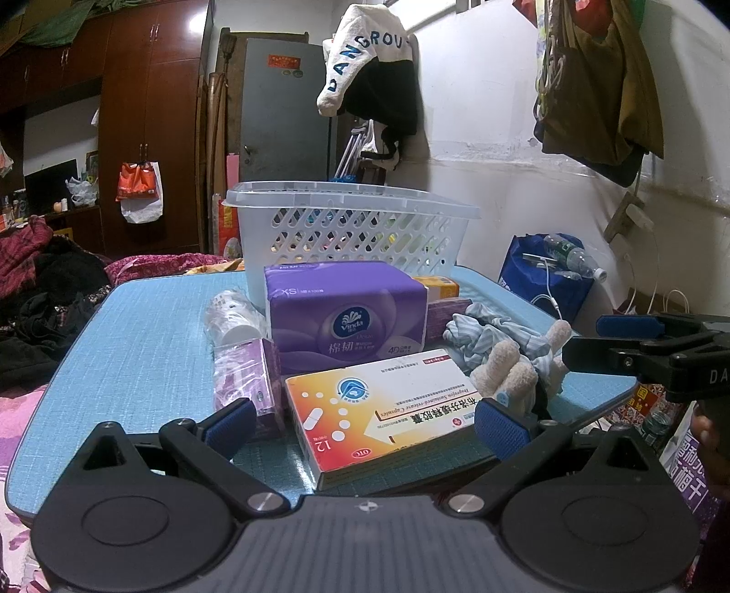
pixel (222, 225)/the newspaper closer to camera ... not in view
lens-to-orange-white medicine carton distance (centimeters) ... 19.4
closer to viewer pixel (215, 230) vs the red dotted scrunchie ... no red dotted scrunchie in view
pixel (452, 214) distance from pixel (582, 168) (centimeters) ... 63.2
